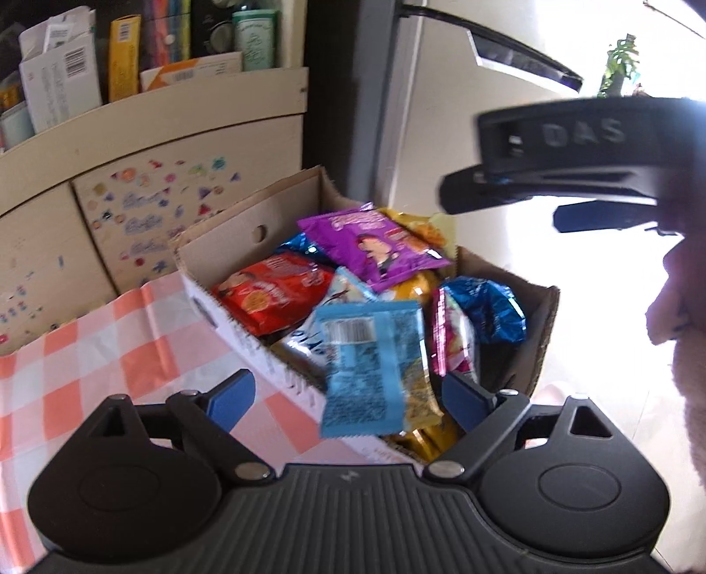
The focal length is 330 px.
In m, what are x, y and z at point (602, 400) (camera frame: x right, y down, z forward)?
(0.288, 0.120, 0.275)

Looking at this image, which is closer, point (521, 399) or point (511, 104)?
point (521, 399)

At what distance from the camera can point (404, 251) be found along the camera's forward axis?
10.31 inches

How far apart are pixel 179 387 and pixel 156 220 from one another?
0.182 m

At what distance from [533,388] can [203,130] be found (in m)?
0.360

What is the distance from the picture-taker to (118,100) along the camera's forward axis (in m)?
0.207

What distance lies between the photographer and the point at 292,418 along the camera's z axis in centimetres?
23.8

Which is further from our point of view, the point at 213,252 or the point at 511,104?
the point at 511,104

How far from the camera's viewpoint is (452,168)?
0.387 m

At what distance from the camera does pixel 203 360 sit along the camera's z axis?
268 millimetres

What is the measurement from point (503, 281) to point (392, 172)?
173mm

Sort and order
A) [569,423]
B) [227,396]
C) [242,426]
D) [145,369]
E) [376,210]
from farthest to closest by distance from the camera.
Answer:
1. [376,210]
2. [145,369]
3. [242,426]
4. [227,396]
5. [569,423]

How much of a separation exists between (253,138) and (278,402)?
0.270m

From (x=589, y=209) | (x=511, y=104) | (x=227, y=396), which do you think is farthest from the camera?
(x=511, y=104)

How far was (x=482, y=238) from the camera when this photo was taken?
575 millimetres

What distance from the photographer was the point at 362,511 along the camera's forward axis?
4.9cm

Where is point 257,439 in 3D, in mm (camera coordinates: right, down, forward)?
(-68, 108, 223)

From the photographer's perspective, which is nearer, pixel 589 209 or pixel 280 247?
pixel 589 209

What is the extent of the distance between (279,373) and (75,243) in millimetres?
265

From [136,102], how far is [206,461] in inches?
12.16

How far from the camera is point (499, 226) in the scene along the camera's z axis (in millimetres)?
592

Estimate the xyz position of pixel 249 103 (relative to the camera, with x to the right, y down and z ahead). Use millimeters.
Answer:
(-103, -199, 289)

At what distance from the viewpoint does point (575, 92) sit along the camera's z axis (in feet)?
1.515
